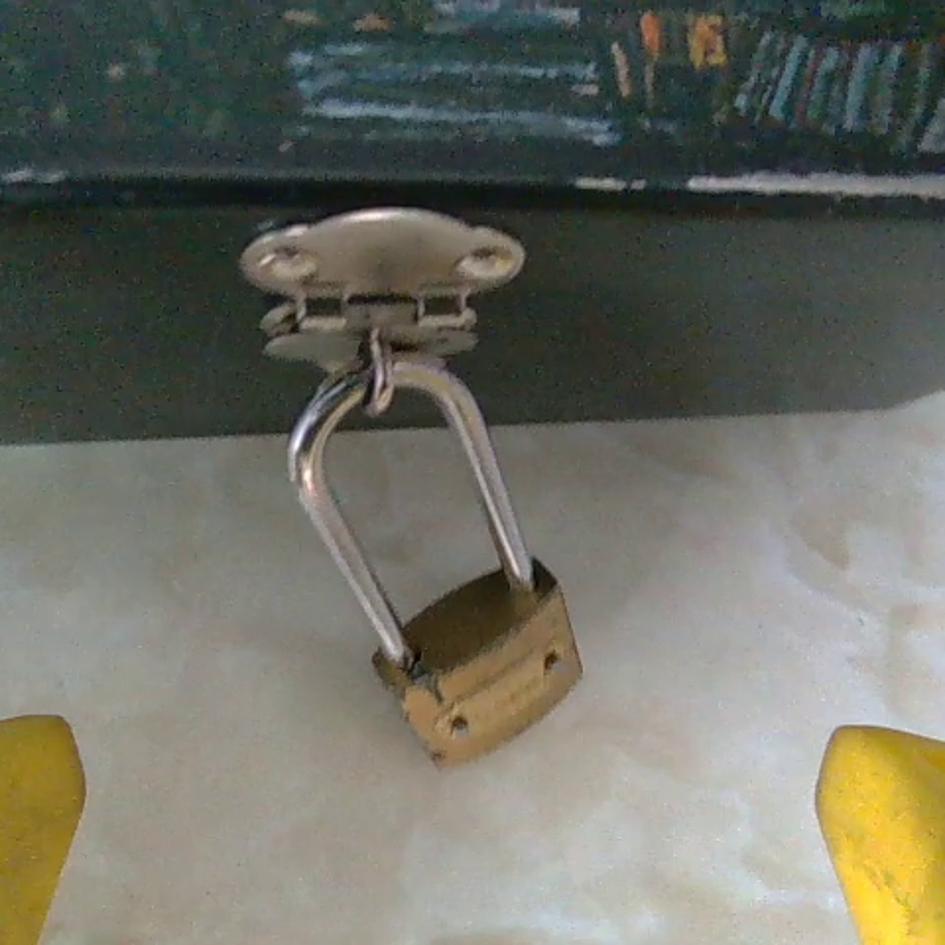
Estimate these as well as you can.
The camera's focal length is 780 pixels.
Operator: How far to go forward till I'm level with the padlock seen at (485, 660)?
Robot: Roughly 2.0 centimetres
